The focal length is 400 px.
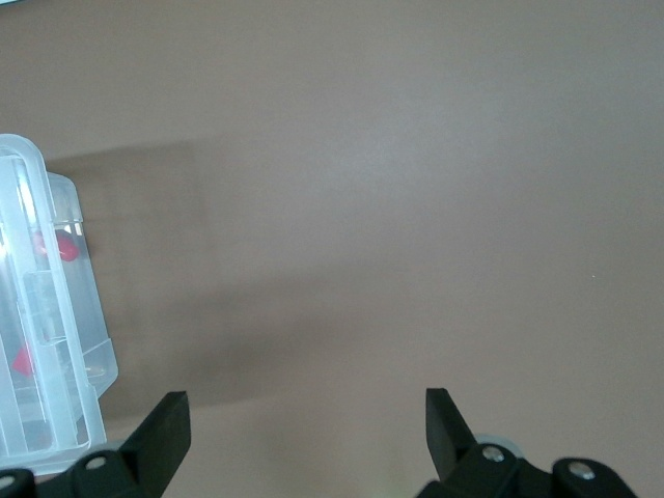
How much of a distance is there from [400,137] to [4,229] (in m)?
0.521

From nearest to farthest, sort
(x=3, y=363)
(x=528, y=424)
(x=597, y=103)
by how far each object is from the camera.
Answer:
(x=3, y=363), (x=597, y=103), (x=528, y=424)

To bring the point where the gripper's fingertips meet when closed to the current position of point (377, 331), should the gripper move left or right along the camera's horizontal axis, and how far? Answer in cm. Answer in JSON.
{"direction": "right", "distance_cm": 7.8}

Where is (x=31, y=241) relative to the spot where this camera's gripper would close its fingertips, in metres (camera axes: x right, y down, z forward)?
(-0.336, -0.071, 0.291)

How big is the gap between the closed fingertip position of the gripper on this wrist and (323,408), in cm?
52.2

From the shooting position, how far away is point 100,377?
1.985 ft

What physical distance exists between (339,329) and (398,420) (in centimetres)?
18.0

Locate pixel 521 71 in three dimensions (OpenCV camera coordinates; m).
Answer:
(0.276, -0.265, 0.588)

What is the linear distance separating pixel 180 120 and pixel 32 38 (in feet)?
0.808

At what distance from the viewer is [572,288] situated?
622 millimetres

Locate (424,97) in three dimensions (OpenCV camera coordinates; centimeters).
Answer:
(13.4, -22.8, 59.4)

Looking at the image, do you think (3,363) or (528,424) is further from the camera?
(528,424)

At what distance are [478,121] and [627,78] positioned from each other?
0.740 ft

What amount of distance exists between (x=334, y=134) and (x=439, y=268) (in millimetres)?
259

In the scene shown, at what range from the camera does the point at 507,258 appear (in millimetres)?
618

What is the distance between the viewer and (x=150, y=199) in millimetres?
616

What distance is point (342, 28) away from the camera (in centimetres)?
58.5

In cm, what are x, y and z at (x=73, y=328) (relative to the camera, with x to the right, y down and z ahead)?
(-30.4, 9.0, 46.2)

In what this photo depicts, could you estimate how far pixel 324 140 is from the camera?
0.603 meters

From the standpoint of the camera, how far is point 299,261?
62.3 centimetres

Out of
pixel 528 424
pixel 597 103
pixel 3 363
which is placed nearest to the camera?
pixel 3 363

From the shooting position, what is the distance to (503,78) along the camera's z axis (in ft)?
1.934

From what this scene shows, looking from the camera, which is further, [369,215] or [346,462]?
[346,462]

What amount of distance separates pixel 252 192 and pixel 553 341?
0.527 m

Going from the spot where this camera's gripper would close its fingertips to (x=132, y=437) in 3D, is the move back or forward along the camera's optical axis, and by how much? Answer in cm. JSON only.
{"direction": "back", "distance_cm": 4.6}

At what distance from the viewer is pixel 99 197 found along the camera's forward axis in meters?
0.617

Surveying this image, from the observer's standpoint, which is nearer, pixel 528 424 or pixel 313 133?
pixel 313 133
